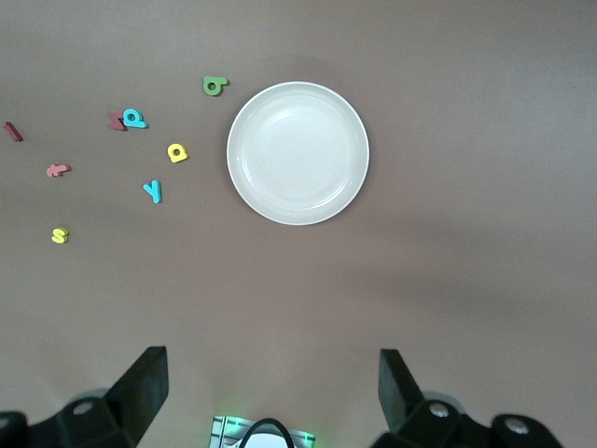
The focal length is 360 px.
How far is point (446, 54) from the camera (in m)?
0.479
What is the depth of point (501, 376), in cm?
62.0
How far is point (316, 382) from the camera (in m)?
0.643
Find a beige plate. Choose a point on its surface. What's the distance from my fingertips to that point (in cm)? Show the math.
Where the fingertips would meet: pixel (277, 357), depth ≈ 16.4 cm
Beige plate: pixel (299, 92), depth ≈ 48.8 cm
Forward = object depth - fingertip depth = 48.8 - 16.4 = 32.4 cm
Right of the fingertips ≈ 0.9 cm
Down from the fingertips ≈ -23.9 cm
Distance = sqrt(forward^2 + right^2 + down^2) = sqrt(32.4^2 + 0.9^2 + (-23.9)^2) = 40.3 cm
